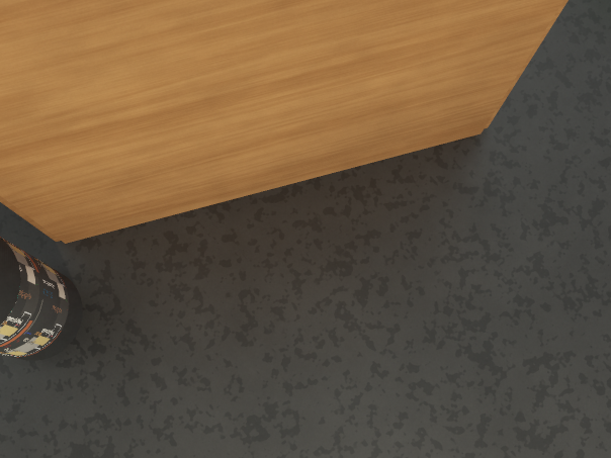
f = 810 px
Input: How far away from the viewer does the spot at (28, 324) sit, in millimeters? Write numbers in words.
Output: Five hundred forty-eight millimetres
Input: How far away from the viewer does the spot at (234, 341) sit, in millimeters? Write numbers in words.
Output: Six hundred fifty-five millimetres
Input: How far away from the viewer does the spot at (387, 140) sit, in millimeters? Write numbers in words.
Output: Six hundred forty millimetres
